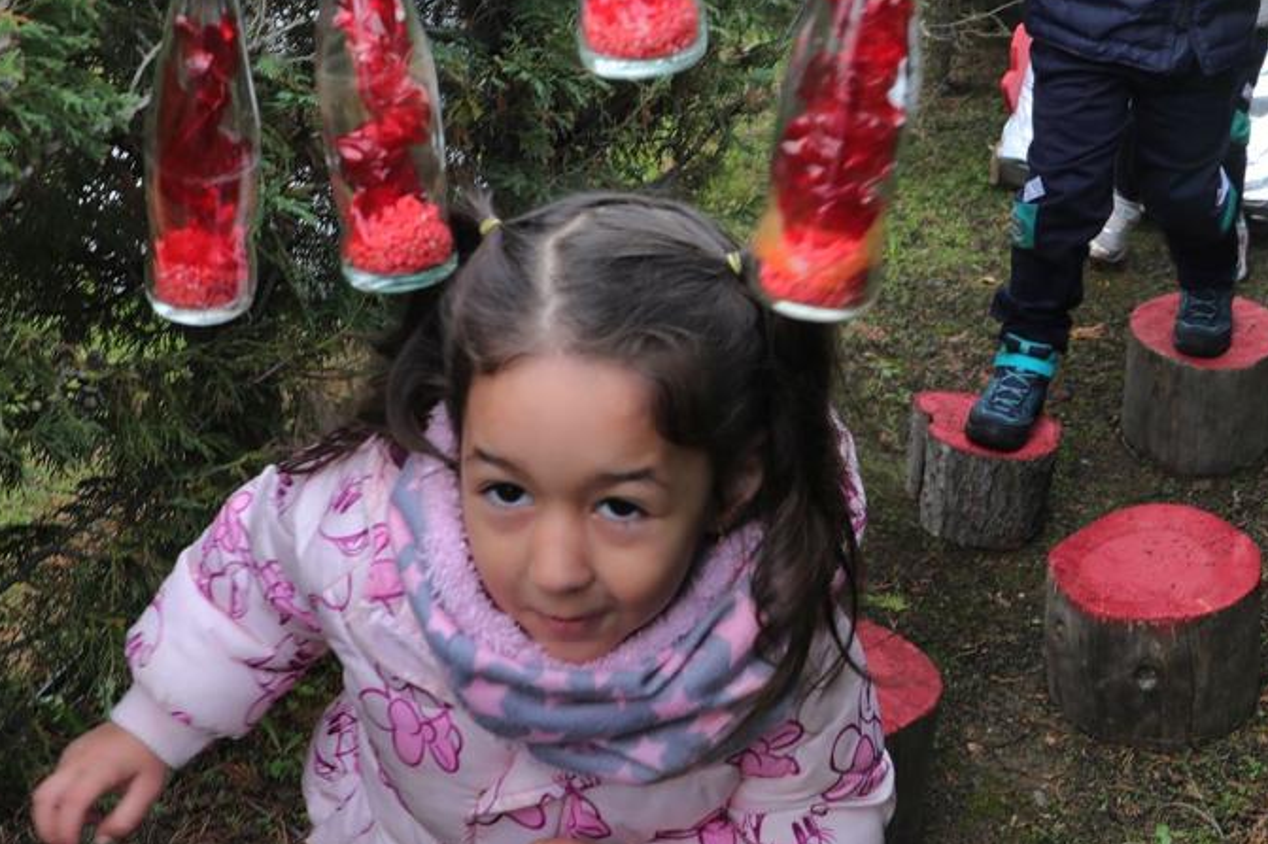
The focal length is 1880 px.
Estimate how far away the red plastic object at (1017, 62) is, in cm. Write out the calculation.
Opposite edges: (1025, 28), (1006, 111)
Real size ≈ 27.9 cm
Size in the image = √((1025 − 1006)² + (111 − 28)²) = 85 px
Depth = focal length × real size ÷ size in the image = 1880 × 27.9 ÷ 85 = 617.1 cm
